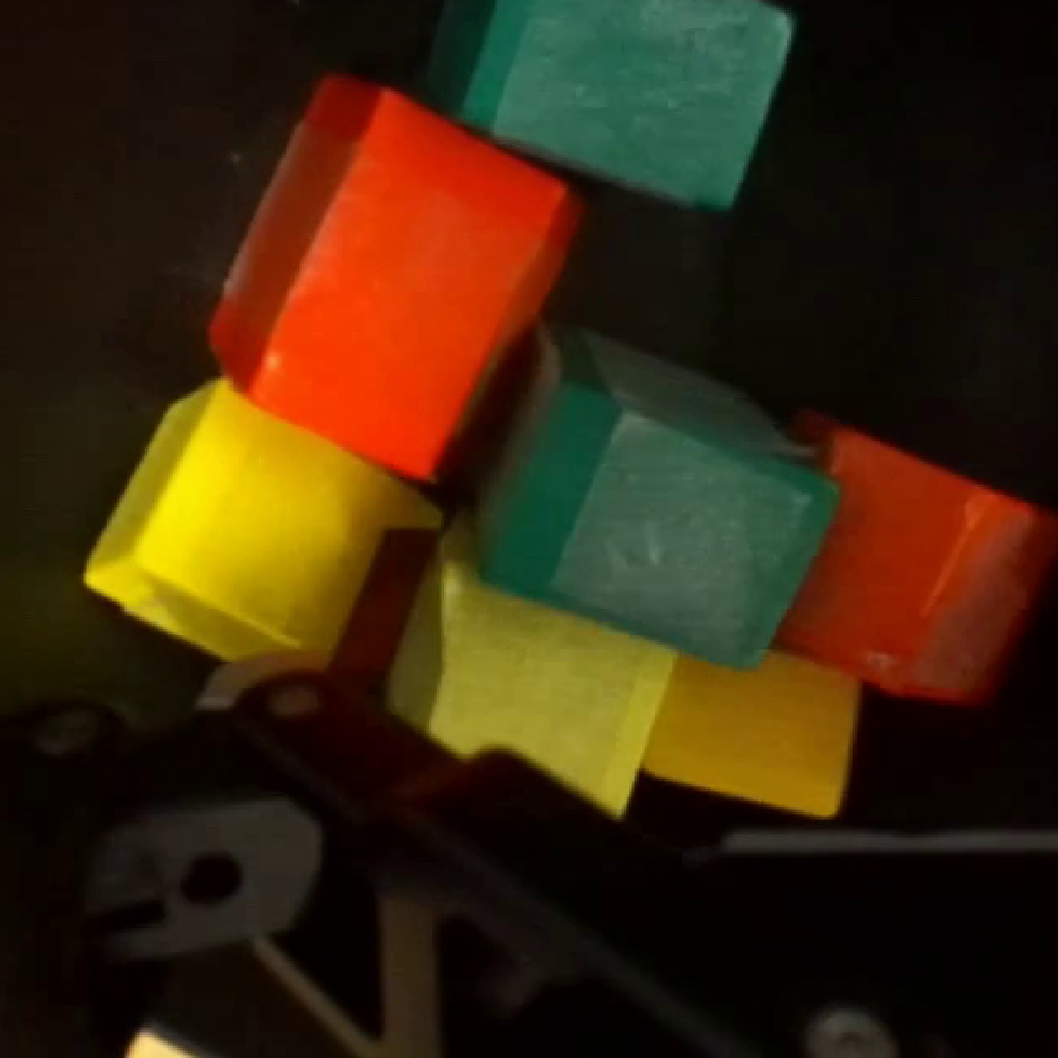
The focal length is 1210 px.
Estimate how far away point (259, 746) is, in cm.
10.9
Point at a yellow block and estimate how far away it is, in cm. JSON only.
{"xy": [259, 524], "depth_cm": 15.4}
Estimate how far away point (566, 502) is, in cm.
13.8
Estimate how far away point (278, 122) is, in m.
0.163
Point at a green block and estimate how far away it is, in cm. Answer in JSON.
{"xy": [632, 60], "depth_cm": 13.8}
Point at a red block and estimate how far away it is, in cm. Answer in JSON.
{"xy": [401, 274], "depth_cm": 14.4}
